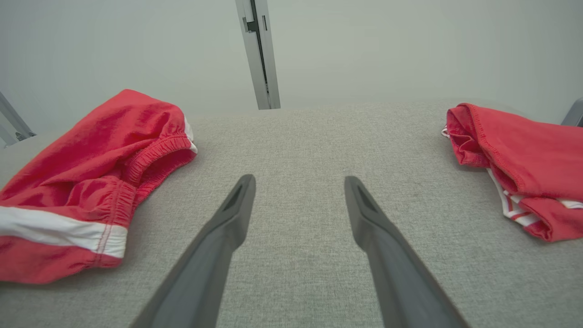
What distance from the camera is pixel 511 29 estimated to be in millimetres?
545

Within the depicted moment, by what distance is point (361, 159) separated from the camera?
262mm

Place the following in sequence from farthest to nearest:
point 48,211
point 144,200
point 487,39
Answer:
point 487,39 > point 144,200 > point 48,211

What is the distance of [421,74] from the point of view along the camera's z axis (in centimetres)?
63.4

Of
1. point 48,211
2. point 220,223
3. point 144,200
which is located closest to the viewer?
point 220,223

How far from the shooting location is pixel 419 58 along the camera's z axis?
609mm

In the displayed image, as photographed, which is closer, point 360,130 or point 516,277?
point 516,277

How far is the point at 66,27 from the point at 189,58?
14.83 inches

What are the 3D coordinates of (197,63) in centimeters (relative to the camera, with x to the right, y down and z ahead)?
(-28.0, -29.9, 66.7)

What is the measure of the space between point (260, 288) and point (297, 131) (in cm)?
21.9

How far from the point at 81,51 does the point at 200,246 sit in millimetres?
939

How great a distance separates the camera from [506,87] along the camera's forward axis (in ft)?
2.068

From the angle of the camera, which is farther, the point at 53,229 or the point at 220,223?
the point at 53,229

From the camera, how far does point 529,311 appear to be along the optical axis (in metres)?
0.136

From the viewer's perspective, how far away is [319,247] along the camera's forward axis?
183 mm

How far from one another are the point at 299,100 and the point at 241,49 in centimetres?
22.3

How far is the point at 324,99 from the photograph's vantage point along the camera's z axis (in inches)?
27.71

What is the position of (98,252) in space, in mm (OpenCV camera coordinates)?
(-145, 67, 164)

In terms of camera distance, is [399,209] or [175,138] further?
[175,138]

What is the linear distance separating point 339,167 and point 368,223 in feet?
0.571

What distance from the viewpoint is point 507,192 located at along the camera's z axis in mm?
193

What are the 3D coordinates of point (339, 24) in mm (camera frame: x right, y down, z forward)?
(125, -362, 579)

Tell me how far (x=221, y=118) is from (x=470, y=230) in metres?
0.384
